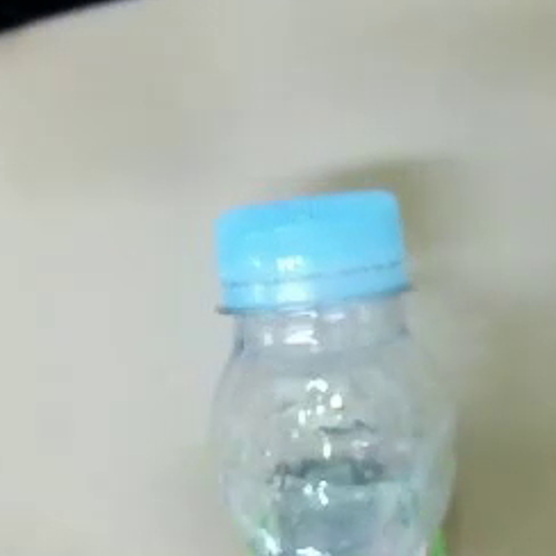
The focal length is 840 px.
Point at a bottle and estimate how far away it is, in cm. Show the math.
Position in the image: (331, 413)
Edges: (227, 502), (453, 470)
Apparent span = sqrt((453 - 227)^2 + (502 - 470)^2) = 228 px
True span: about 3.3 cm
Distance = focal length * true span / apparent span = 840 * 3.3 / 228 = 12.2 cm
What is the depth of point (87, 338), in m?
0.192
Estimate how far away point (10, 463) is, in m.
0.203
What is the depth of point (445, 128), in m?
0.165
